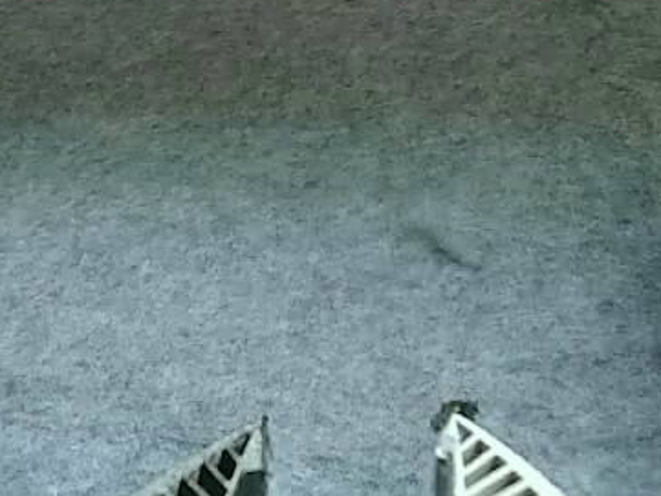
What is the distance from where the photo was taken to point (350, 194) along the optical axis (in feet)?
1.224

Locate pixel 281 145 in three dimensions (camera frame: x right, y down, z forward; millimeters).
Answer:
(-24, -49, 401)

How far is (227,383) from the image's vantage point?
1.025ft

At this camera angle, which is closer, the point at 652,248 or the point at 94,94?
the point at 652,248

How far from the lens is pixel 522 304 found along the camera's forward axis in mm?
321

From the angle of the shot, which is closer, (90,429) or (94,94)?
(90,429)

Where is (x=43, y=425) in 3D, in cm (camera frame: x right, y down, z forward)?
(-11.1, 6.8, 30.9)

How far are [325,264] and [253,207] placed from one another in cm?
5.0

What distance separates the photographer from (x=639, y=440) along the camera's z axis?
0.909ft

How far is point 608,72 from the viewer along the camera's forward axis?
40.6cm

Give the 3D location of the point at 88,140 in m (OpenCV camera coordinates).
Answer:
(-0.123, -0.055, 0.424)

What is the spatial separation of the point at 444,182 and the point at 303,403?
0.126 m

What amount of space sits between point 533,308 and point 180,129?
20.1cm

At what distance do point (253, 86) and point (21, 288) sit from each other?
0.158m

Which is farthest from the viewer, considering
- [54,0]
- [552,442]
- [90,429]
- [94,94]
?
[54,0]

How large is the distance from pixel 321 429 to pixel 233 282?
8.2 cm

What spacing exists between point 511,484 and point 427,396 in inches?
7.30

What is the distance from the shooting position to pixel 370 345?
31.7cm

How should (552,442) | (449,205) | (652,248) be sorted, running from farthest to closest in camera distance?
(449,205) > (652,248) > (552,442)

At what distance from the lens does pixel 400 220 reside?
0.358m

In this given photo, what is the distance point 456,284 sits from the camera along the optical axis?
33.1 centimetres

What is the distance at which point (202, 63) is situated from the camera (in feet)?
1.492

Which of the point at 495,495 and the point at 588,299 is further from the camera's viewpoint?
the point at 588,299
